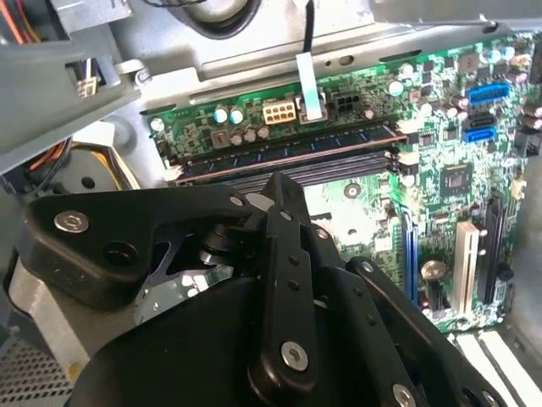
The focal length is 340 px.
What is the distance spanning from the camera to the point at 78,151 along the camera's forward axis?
23.4cm

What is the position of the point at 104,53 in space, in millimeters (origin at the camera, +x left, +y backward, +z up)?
(92, -183, 82)

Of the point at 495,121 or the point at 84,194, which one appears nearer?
the point at 84,194

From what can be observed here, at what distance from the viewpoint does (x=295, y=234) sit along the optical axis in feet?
0.36

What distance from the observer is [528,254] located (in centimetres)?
24.8

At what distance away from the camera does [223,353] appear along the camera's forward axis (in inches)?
2.58

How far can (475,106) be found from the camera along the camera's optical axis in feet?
0.68

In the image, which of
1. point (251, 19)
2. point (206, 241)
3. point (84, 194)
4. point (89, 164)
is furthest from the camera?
point (89, 164)

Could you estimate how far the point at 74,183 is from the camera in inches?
9.69

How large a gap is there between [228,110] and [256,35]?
48 millimetres

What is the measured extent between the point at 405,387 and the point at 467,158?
202mm

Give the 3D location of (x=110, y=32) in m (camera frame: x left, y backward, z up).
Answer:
(0.092, -0.191, 0.098)

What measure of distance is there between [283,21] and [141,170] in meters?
0.14

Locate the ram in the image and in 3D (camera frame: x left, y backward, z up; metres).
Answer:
[289,153], at (-0.011, -0.196, 0.029)

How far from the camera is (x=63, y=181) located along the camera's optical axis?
0.805ft

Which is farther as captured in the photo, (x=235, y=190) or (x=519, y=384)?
(x=519, y=384)

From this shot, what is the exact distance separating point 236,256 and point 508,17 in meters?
0.10

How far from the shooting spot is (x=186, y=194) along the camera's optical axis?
0.335 feet
